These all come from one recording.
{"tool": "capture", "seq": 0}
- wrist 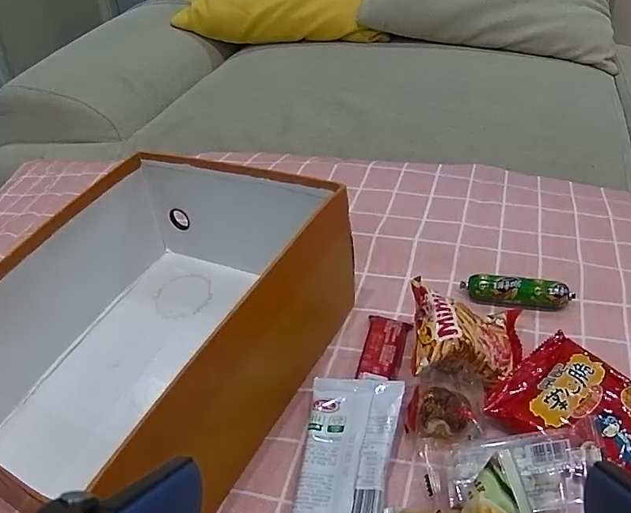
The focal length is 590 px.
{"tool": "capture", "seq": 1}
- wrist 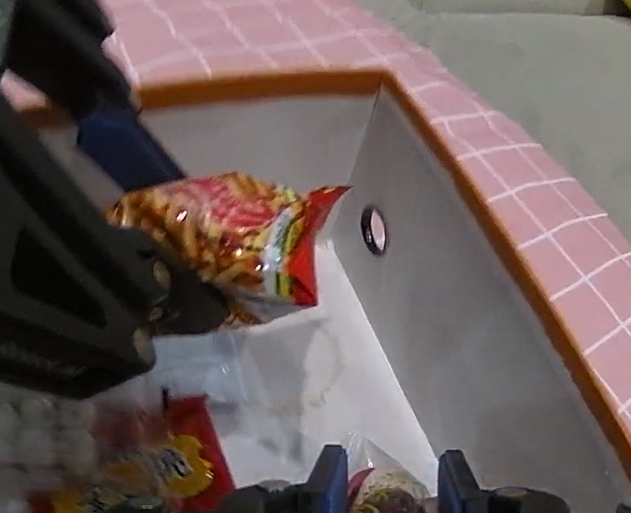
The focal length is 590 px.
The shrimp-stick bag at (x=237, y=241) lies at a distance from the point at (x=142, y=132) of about 4 centimeters.
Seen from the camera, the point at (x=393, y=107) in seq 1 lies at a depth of 23 centimeters.
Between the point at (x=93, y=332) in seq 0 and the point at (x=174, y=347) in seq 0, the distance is 8 centimeters.
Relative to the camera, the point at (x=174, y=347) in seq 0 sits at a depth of 47 centimeters.
